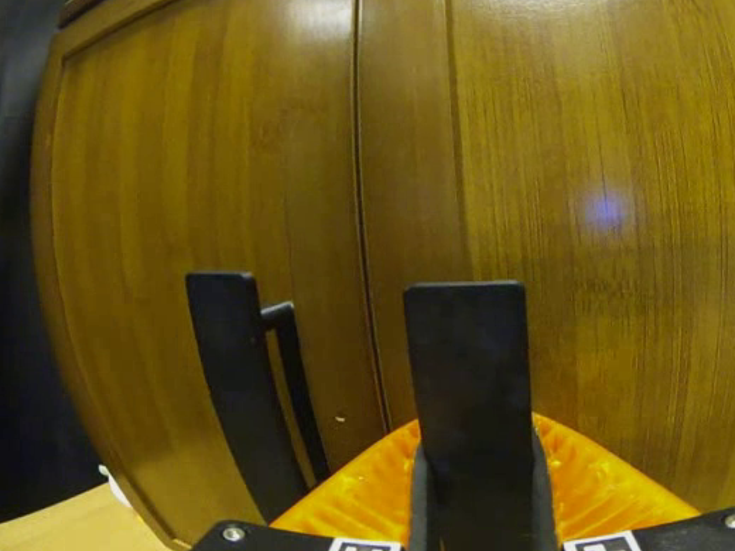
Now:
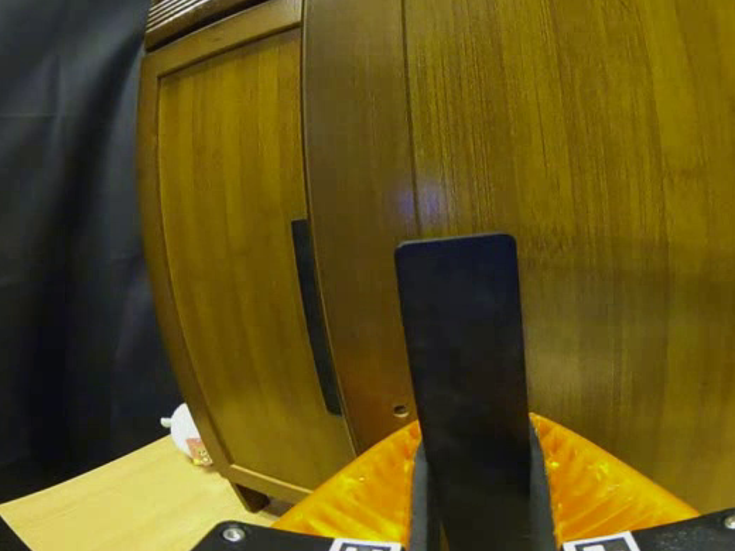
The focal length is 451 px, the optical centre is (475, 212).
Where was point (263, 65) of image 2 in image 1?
[178, 35]
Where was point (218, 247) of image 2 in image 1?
[113, 290]
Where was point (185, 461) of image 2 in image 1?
[127, 514]
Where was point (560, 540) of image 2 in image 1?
on the gripper
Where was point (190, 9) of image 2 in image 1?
out of view
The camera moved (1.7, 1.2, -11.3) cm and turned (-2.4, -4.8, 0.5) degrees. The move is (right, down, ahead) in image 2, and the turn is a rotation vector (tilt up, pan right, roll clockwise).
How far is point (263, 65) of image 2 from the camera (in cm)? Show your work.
Same point in image 1: (178, 35)
Lens distortion: too large to triangulate
Depth ≈ 31.2 cm
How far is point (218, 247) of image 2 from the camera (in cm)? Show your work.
Same point in image 1: (113, 290)
Lens distortion: too large to triangulate
Depth ≈ 33.5 cm
